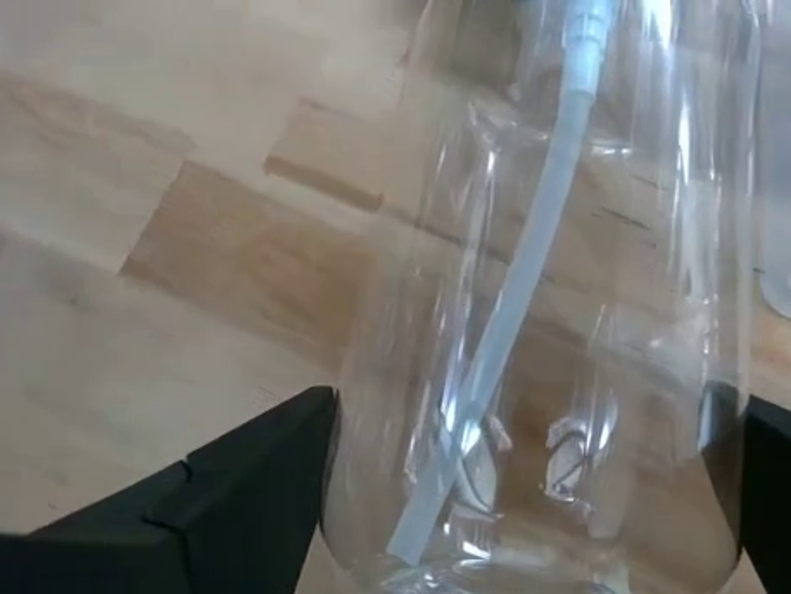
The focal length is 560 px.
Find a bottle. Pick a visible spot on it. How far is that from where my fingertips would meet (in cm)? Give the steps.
Where the fingertips would meet: pixel (527, 405), depth ≈ 10.9 cm
Bottle: pixel (534, 491), depth ≈ 13.5 cm
Ahead = object depth − fingertip depth = 13.5 − 10.9 = 2.6 cm
Right of the fingertips ≈ 0.4 cm
Down from the fingertips ≈ 2.5 cm
Distance = √(ahead² + right² + down²) = √(2.6² + 0.4² + 2.5²) = 3.6 cm
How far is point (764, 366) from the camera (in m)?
0.14
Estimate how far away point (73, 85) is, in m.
0.16
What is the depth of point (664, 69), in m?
0.16
